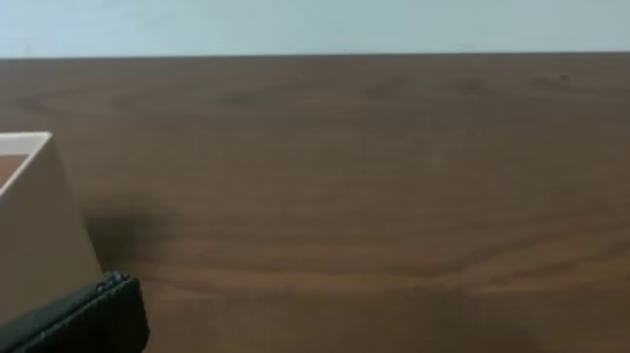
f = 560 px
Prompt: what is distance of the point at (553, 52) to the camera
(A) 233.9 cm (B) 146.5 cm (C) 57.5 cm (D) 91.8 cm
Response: C

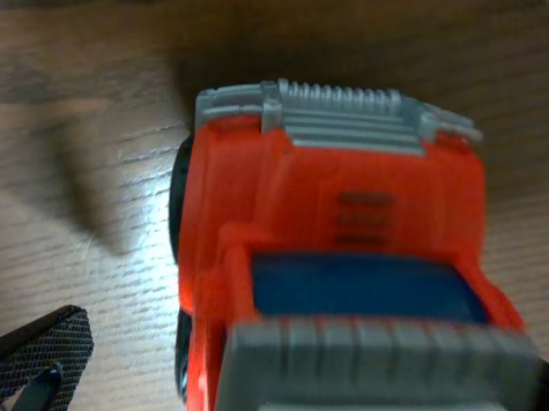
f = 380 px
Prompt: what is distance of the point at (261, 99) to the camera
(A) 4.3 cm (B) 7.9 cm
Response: B

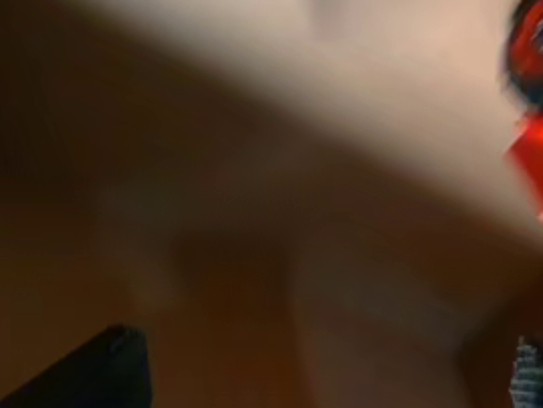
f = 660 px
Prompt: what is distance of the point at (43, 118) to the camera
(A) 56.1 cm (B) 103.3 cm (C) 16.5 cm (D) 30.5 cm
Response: C

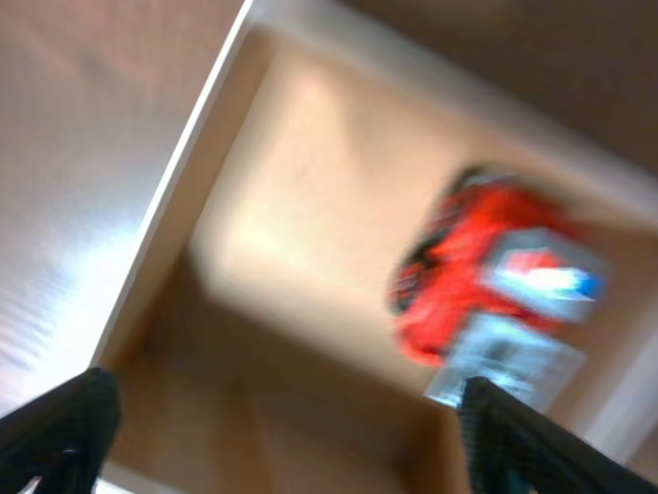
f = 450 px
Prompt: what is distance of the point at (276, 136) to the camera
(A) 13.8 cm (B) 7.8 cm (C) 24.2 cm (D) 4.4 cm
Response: C

